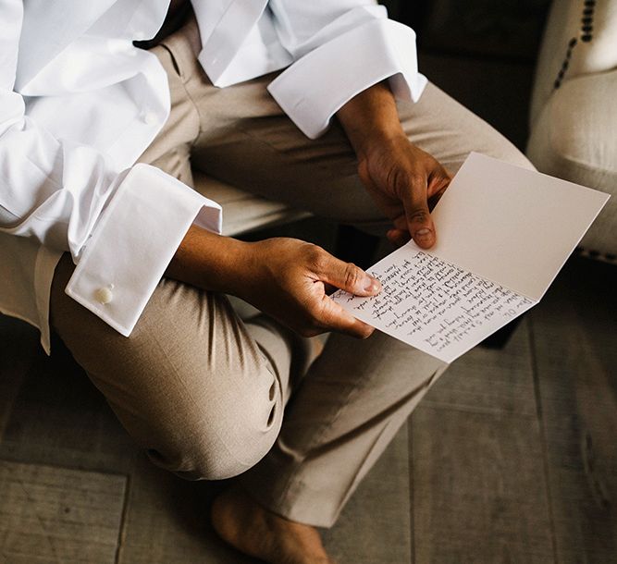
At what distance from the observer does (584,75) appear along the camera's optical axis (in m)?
1.19

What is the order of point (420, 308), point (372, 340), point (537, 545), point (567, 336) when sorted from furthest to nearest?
point (567, 336), point (537, 545), point (372, 340), point (420, 308)

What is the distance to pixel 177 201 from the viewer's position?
0.76 metres

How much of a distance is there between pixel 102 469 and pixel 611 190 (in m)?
0.88

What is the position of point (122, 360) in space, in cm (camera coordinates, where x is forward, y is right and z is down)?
(77, -20, 8)

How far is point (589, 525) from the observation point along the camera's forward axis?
3.76ft

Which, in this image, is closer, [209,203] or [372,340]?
[209,203]

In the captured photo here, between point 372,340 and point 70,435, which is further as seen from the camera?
point 70,435

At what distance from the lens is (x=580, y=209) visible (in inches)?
29.7

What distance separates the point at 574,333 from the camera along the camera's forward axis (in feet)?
4.55

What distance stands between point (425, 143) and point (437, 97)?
0.10 metres

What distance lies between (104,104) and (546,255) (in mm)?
531

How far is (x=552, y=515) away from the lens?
115cm

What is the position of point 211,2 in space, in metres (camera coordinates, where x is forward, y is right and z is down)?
(0.93, -0.12, -0.36)

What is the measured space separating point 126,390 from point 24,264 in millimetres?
193

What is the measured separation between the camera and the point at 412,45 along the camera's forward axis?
37.9 inches

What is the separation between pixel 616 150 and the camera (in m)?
1.07

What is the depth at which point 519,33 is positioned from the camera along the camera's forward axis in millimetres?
1812

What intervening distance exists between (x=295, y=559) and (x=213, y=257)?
0.47 metres

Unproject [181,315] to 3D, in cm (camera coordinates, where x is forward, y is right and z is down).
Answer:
(78, -14, 4)

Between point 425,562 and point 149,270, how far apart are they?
634 millimetres

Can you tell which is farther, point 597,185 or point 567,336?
point 567,336

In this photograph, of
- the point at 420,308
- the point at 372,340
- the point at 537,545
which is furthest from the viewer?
the point at 537,545
